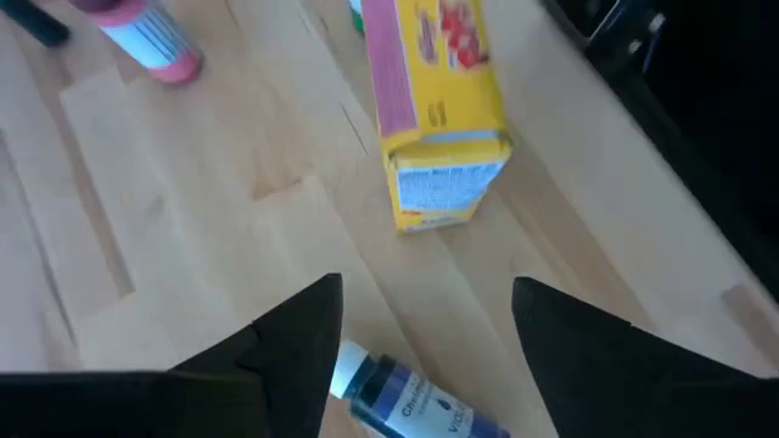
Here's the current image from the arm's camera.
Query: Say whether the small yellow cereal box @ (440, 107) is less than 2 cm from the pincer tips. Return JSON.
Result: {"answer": false}
